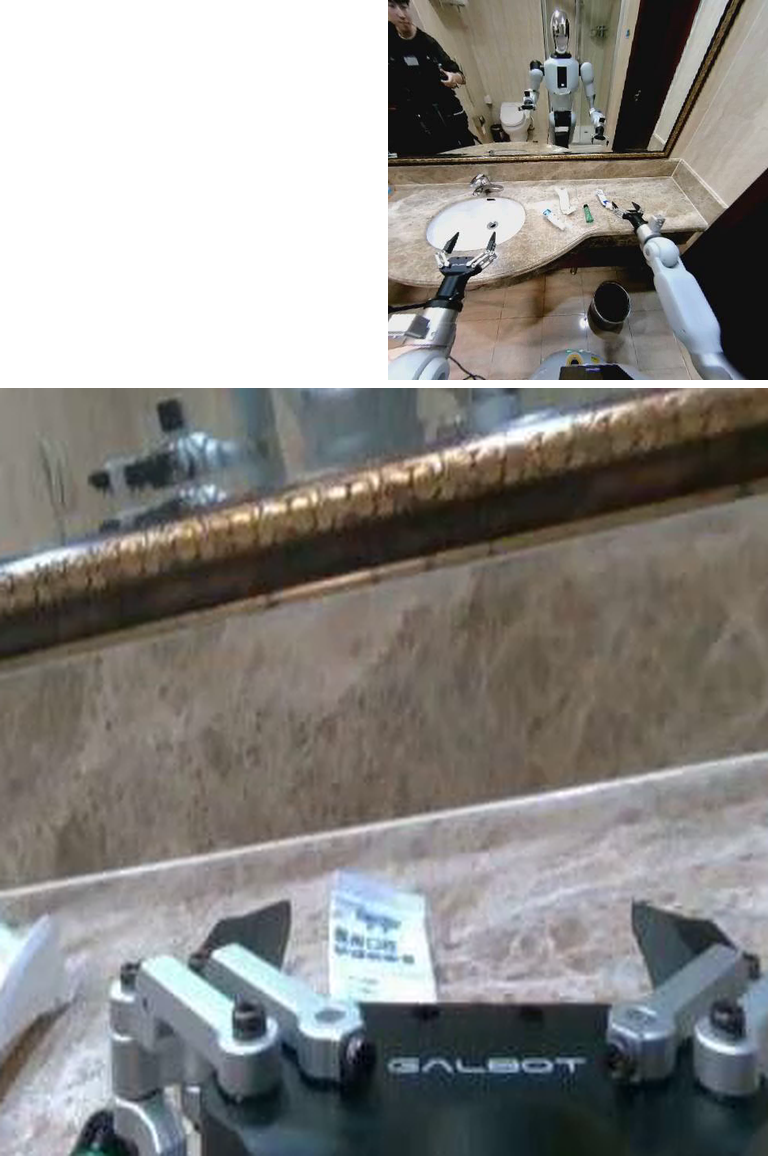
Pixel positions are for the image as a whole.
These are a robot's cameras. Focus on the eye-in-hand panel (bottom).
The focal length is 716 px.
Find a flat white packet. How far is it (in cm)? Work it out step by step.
Location: (380, 941)
Endpoints: (327, 936), (431, 936)
Size in the image = 431 - 327 = 104 px
True size ≈ 5.3 cm
Distance = focal length * true size / size in the image = 716 * 5.3 / 104 = 36.5 cm
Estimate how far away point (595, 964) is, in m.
0.322
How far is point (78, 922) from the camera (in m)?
0.470
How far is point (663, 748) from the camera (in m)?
0.452
